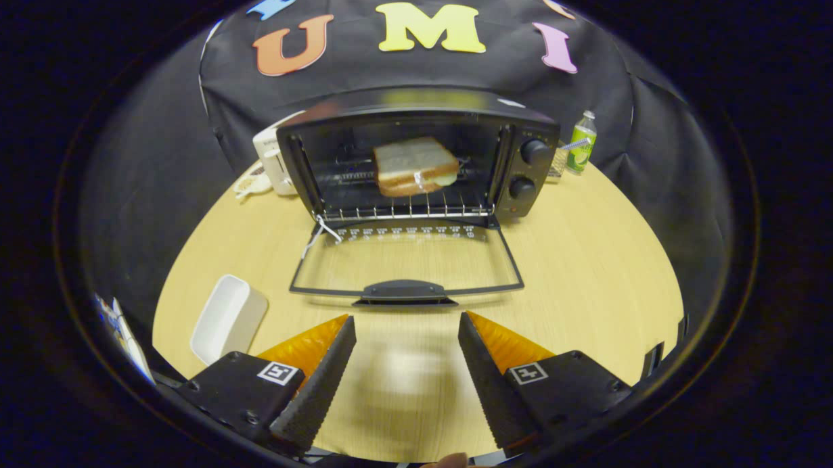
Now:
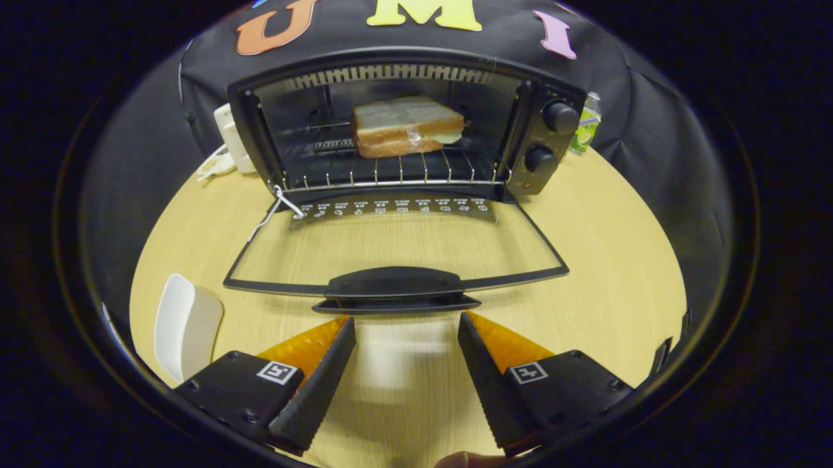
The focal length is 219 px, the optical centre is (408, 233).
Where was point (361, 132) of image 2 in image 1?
[381, 177]
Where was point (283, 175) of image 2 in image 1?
[323, 207]
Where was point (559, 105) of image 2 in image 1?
[534, 143]
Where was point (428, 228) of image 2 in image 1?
[432, 249]
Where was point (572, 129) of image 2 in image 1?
[546, 161]
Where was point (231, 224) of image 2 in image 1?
[272, 240]
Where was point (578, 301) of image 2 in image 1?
[555, 306]
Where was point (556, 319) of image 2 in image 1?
[532, 319]
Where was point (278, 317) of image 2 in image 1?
[315, 312]
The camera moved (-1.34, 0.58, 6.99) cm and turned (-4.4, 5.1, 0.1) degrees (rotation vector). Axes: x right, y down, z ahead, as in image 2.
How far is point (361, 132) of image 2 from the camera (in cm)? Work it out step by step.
Same point in image 1: (381, 177)
Lens distortion: too large to triangulate
Estimated depth ≈ 16.9 cm
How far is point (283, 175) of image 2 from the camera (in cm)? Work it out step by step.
Same point in image 1: (323, 207)
Lens distortion: too large to triangulate
Estimated depth ≈ 20.4 cm
